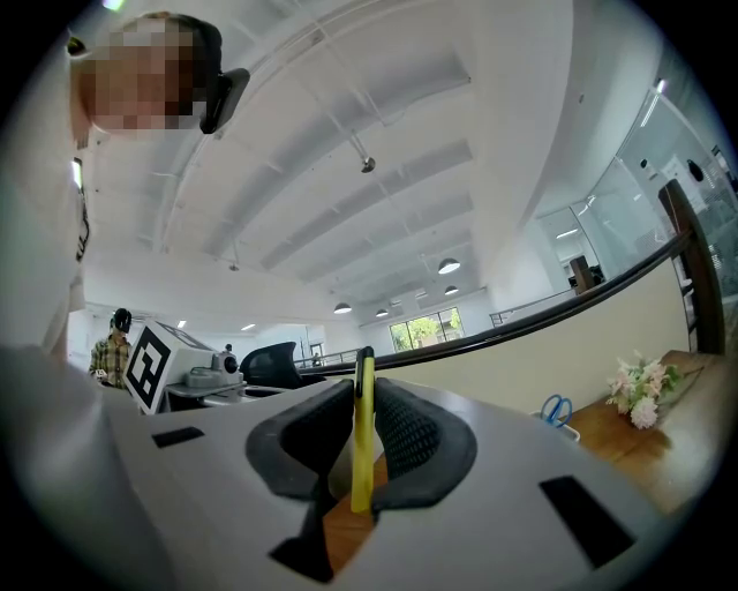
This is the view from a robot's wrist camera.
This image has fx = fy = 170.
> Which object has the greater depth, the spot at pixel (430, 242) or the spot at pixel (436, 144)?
the spot at pixel (430, 242)
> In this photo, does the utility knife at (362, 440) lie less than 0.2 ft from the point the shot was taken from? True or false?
false
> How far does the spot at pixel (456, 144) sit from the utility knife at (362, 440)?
approximately 12.2 ft
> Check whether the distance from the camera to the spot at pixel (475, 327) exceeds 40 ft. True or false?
false
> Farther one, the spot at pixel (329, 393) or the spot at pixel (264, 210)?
the spot at pixel (264, 210)
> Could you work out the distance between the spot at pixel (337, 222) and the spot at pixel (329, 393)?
approximately 12.3 ft
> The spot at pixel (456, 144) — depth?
approximately 7.4 ft
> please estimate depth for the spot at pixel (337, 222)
approximately 11.3 ft
